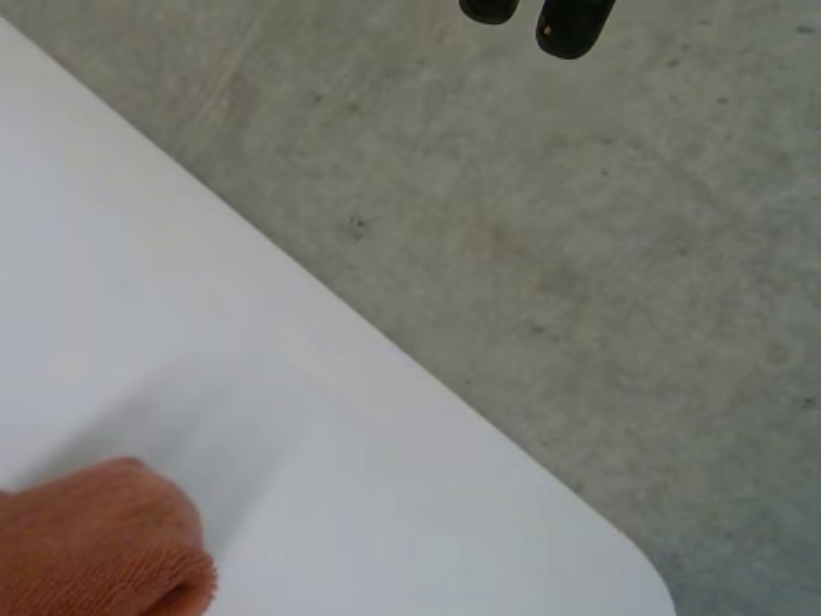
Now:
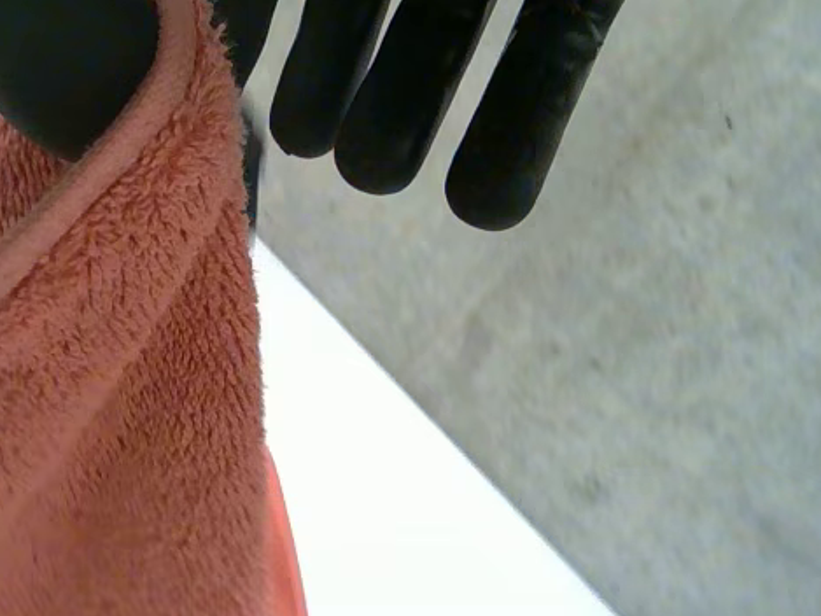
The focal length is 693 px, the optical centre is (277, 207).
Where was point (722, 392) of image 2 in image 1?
[464, 118]
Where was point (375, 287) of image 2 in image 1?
[136, 58]
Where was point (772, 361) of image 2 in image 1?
[506, 82]
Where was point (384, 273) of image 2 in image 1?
[143, 41]
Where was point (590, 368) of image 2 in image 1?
[349, 112]
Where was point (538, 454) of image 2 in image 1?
[307, 202]
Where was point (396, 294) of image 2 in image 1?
[158, 62]
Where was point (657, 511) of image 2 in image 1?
[411, 236]
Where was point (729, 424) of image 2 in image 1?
[469, 147]
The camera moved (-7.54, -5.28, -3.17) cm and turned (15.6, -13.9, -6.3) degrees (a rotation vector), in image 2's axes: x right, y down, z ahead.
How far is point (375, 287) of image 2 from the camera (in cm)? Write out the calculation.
In image 1: (136, 58)
Lens distortion: small
With the camera's turn undone = (136, 58) rotated by (-15.6, 13.9, 6.3) degrees = (314, 246)
Parallax in x = 314 − 375 = -61 px
Pixels from centre = 314 − 277 = 37 px
Depth = (focal length × move right − pixels from centre × move ahead) / parallax = (693 × (-7.54) − 37 × (-3.17)) / (-61) = (-5225.22 − (-117.29)) / (-61) = -5107.93 / (-61) = 83.7 cm
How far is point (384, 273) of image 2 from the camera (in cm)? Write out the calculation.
In image 1: (143, 41)
Lens distortion: small
With the camera's turn undone = (143, 41) rotated by (-15.6, 13.9, 6.3) degrees = (323, 230)
Parallax in x = 323 − 384 = -61 px
Pixels from centre = 323 − 277 = 46 px
Depth = (focal length × move right − pixels from centre × move ahead) / parallax = (693 × (-7.54) − 46 × (-3.17)) / (-61) = (-5225.22 − (-145.82)) / (-61) = -5079.4 / (-61) = 83.3 cm
